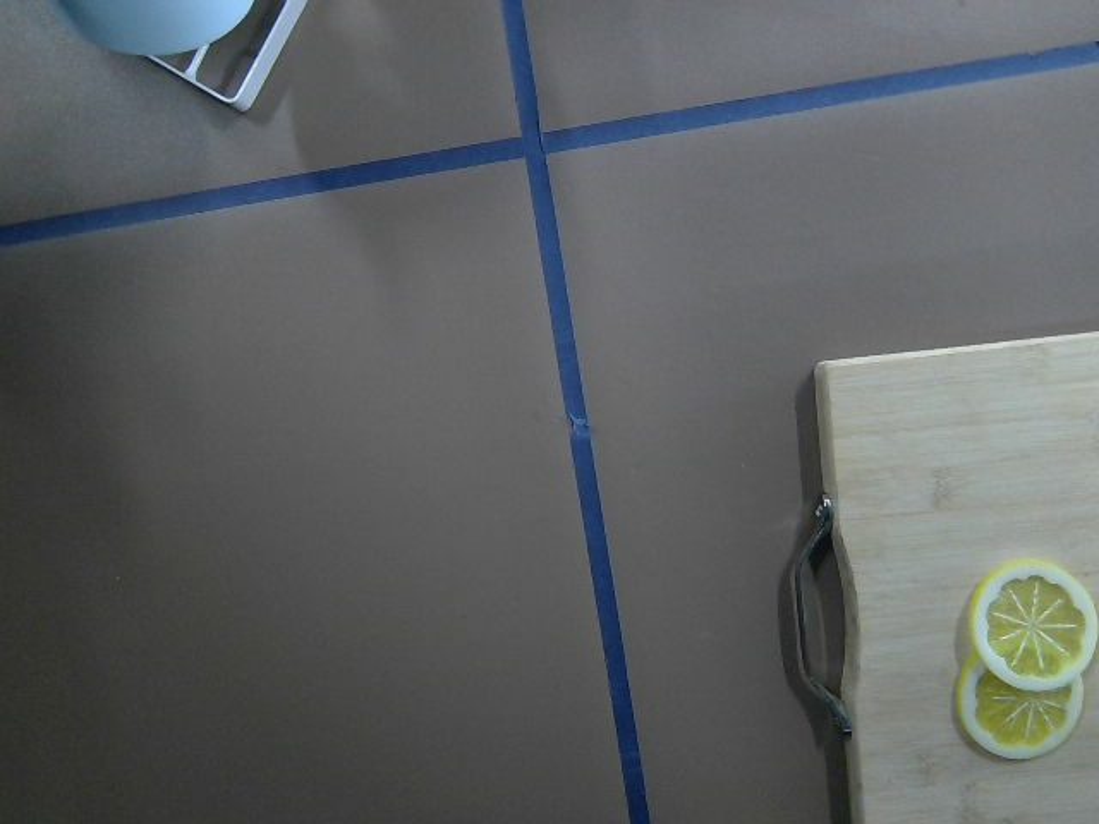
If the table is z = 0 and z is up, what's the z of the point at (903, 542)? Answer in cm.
1.6 centimetres.
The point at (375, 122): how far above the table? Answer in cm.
0.0 centimetres.
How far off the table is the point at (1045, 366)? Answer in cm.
1.5 centimetres.
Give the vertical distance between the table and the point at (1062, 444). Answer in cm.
1.6 centimetres.
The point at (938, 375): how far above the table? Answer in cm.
1.5 centimetres.
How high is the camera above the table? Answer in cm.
38.2 centimetres.
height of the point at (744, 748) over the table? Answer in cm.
0.0 centimetres.
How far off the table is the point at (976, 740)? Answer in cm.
2.1 centimetres.
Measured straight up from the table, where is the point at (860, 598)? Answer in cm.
1.6 centimetres.
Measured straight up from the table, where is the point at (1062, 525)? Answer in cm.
1.7 centimetres.
